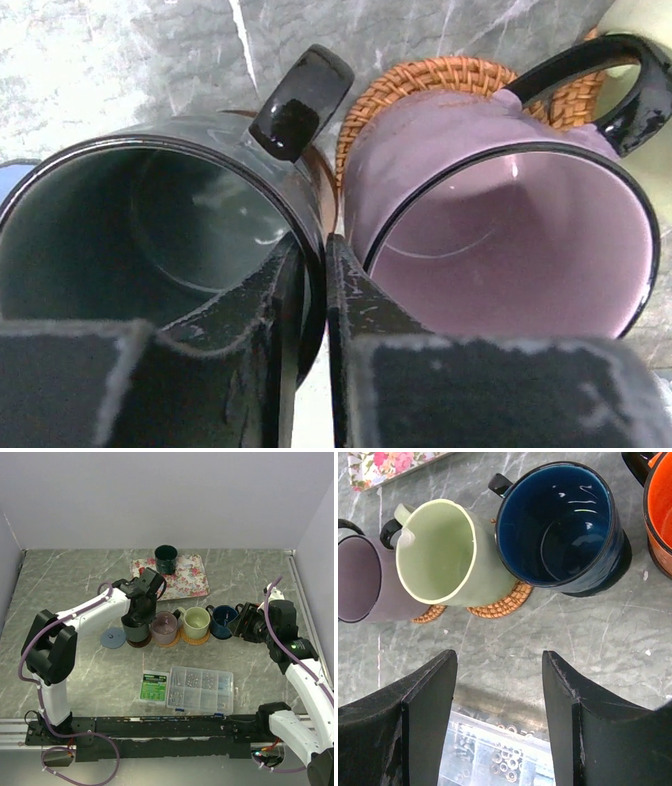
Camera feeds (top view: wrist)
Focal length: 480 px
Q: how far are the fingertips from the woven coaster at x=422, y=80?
The separation between the fingertips and the woven coaster at x=422, y=80 measures 9 cm.
